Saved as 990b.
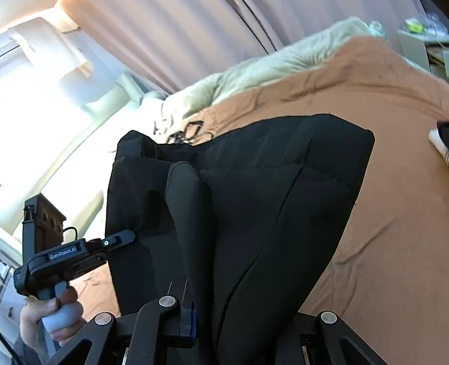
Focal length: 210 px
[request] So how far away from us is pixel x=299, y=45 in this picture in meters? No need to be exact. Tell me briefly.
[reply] Roughly 0.89 metres.
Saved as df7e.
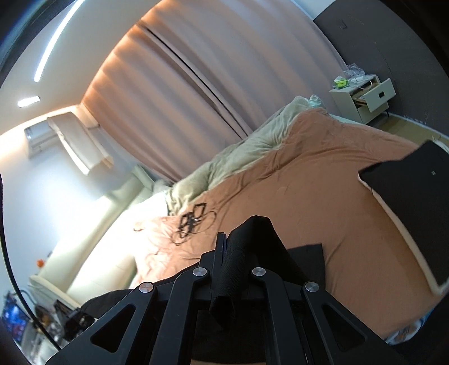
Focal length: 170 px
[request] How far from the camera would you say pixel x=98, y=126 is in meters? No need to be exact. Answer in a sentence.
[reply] The depth is 1.75 metres.
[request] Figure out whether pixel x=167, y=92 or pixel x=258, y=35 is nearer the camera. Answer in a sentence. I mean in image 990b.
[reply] Pixel x=258, y=35 is closer.
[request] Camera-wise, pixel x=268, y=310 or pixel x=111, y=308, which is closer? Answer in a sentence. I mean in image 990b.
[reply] Pixel x=268, y=310 is nearer the lens.
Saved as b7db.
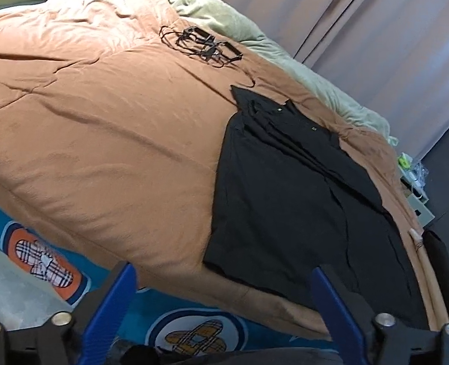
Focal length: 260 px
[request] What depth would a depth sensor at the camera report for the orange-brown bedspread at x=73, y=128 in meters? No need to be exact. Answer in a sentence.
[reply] The camera is 0.30 metres from the orange-brown bedspread at x=73, y=128.
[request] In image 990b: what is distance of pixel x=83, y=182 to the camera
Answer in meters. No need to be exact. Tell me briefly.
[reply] Maybe 1.15 metres.
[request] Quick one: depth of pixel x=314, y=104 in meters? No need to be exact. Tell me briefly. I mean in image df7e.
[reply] Somewhere near 0.93 metres.
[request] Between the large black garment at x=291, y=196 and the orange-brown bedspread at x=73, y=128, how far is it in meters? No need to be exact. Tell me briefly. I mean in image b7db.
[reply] Close to 0.36 metres.
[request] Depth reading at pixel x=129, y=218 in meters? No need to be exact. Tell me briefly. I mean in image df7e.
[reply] Depth: 1.49 metres.
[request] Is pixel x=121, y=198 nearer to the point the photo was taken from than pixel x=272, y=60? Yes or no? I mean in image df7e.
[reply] No.
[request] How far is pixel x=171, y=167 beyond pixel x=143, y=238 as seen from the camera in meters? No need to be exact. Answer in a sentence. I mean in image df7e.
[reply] That's about 0.69 metres.
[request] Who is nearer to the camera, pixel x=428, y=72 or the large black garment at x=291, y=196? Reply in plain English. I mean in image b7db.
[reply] The large black garment at x=291, y=196, by the look of it.
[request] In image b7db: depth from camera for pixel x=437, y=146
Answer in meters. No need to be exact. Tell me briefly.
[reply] Maybe 1.79 metres.
